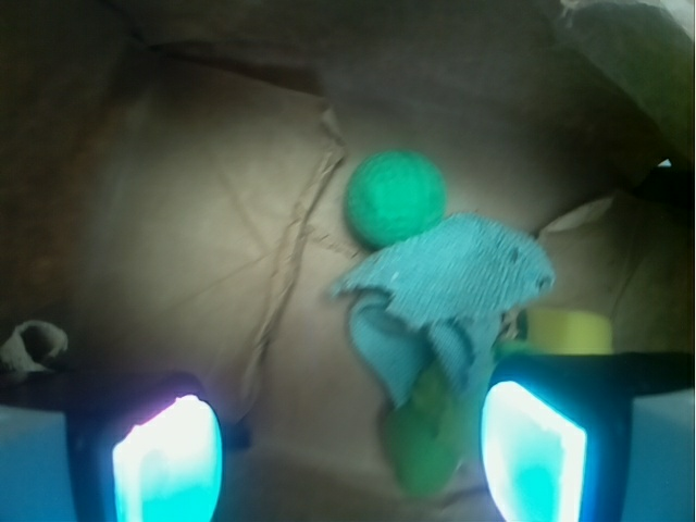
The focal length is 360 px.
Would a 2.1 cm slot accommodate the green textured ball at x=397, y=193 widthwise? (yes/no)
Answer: No
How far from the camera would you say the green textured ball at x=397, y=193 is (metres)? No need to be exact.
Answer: ~0.14 m
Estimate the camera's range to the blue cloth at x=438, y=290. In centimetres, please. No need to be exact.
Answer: ~13 cm
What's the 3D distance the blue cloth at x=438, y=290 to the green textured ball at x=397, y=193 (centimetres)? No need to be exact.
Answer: ~4 cm
